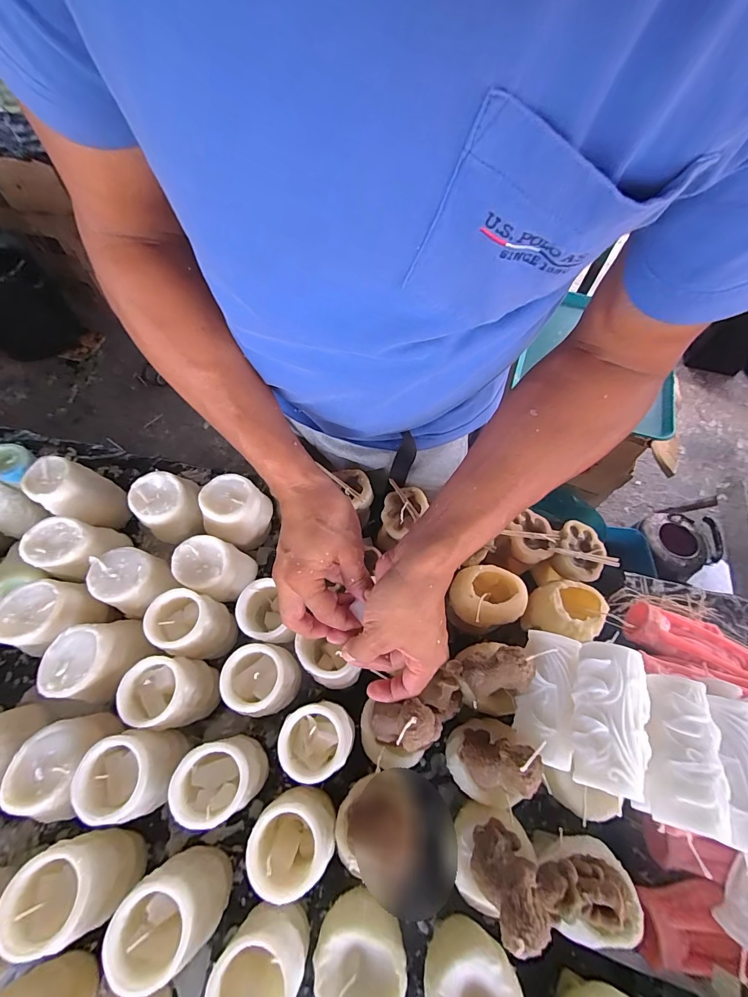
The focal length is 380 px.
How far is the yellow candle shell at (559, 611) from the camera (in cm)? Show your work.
Edges: (528, 600), (606, 619)
Real size ≈ 9.3 cm
Apparent size = √((606 - 528)² + (619 - 600)²) = 80 px
Distance = focal length · real size / apparent size = 380 · 9.3 / 80 = 44.2 cm
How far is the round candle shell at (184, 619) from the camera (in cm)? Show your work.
Edges: (142, 625), (236, 625)
Real size ≈ 10.5 cm
Apparent size = 236 - 142 = 94 px
Distance = focal length · real size / apparent size = 380 · 10.5 / 94 = 42.4 cm
